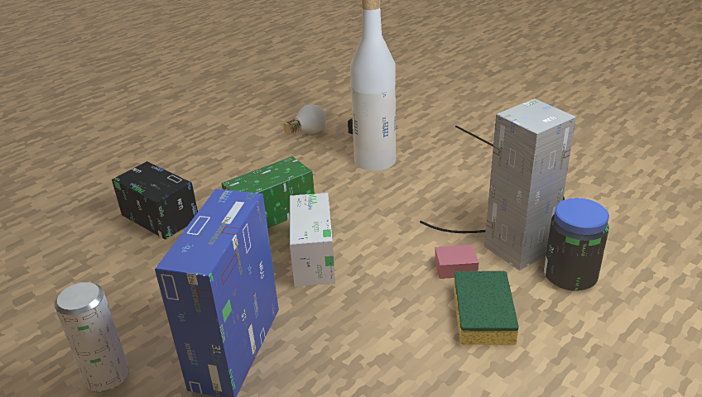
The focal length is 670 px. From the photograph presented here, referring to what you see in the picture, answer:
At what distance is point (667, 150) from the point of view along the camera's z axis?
1.21 metres

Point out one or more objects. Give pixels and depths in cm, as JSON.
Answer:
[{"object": "box", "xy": [311, 240], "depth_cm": 90.3}, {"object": "jar", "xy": [576, 244], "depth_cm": 86.1}, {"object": "block", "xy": [455, 260], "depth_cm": 93.7}]

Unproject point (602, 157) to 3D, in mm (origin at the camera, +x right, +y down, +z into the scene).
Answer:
(452, -74, 1197)

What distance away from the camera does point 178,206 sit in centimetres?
104.4

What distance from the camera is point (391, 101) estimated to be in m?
1.13

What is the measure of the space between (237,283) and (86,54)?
4.021 ft

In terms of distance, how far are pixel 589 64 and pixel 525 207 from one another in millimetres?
791

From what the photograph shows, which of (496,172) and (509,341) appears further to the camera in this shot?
(496,172)

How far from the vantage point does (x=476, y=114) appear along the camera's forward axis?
1.36m

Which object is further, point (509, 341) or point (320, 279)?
point (320, 279)

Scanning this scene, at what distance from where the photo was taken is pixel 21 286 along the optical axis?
96.7 cm

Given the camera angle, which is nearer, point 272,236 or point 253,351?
point 253,351

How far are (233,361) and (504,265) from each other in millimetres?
416

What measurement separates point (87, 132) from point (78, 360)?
712mm

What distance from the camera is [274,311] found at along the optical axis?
88.5 centimetres

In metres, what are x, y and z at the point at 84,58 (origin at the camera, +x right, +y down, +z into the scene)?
(-0.685, -0.360, 1.708)

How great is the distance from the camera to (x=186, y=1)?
6.808ft

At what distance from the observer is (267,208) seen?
40.97 inches
